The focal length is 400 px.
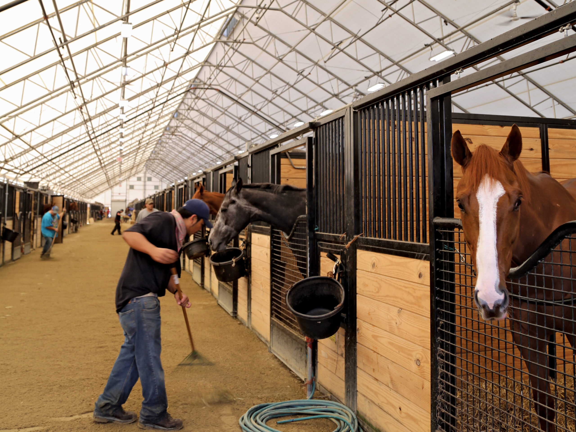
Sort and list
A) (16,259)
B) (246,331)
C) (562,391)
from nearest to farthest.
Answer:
(562,391) < (246,331) < (16,259)

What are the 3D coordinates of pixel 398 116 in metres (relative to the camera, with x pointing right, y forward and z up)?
(0.63, 2.31, 0.57)

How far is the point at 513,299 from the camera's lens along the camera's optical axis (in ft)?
6.62

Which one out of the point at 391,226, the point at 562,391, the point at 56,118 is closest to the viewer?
the point at 391,226

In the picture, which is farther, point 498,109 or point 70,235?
point 70,235

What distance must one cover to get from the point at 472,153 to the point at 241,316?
169 inches

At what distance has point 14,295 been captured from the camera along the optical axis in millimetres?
6768

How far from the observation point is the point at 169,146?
3825 cm

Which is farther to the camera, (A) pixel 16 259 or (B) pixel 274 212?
(A) pixel 16 259

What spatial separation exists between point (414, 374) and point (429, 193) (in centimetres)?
93

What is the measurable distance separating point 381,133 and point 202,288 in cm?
590

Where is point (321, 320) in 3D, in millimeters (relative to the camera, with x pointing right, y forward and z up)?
(202, 2422, -626)

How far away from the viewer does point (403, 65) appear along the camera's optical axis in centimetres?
1310

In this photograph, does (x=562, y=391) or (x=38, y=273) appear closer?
(x=562, y=391)

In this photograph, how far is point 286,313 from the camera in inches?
158

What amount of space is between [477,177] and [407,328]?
970 mm

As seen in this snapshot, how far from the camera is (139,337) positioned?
264 centimetres

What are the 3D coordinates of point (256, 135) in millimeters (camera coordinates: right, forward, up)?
(-1911, 24875, 4964)

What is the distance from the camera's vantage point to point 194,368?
3.74 metres

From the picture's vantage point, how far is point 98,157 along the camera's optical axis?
103ft

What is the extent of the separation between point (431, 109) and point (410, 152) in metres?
0.34

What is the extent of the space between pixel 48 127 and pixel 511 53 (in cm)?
1935

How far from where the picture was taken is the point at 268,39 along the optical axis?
607 inches
